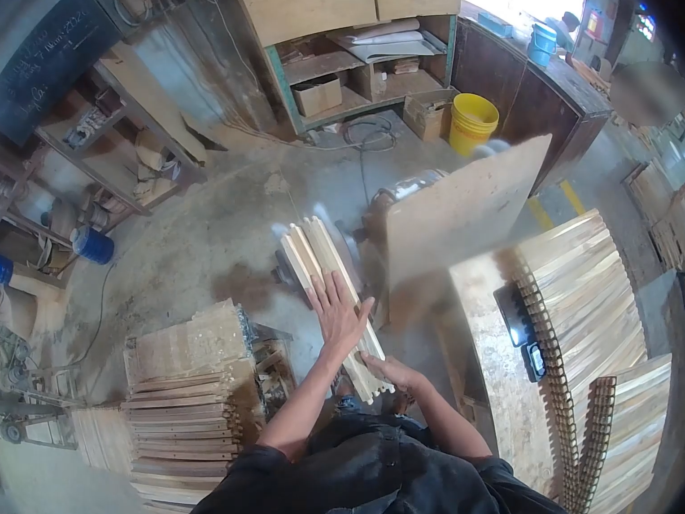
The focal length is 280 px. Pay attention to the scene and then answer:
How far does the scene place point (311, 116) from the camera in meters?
1.750

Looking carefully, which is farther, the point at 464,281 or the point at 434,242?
the point at 434,242

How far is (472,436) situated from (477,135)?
6.107ft

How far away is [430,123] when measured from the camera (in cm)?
174.9

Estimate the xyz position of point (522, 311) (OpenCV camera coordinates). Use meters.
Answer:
(0.497, 0.139, 0.630)

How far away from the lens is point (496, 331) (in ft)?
2.029

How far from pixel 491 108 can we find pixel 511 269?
4.939 ft

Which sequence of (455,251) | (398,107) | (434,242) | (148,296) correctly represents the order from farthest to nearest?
(398,107)
(148,296)
(455,251)
(434,242)

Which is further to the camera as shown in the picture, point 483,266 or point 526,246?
point 483,266

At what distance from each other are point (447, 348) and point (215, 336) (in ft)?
3.267

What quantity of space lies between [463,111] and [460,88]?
14.86 inches

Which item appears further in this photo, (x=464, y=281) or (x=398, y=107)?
(x=398, y=107)

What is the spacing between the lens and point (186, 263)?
1.758 metres

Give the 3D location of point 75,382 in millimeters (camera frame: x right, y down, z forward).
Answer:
(-2633, 1223, 1543)

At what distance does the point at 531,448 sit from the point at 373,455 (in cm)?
60.2

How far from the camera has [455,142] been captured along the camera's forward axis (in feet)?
5.787

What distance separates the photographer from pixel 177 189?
196.6 cm

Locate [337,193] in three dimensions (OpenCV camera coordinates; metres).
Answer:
(-0.029, -0.416, 1.798)

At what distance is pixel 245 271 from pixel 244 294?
0.156 m

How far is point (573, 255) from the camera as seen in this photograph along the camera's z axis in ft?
1.932

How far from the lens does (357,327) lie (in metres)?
0.548

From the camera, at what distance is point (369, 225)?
2.504 ft

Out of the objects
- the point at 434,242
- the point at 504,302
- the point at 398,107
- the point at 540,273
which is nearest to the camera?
the point at 540,273
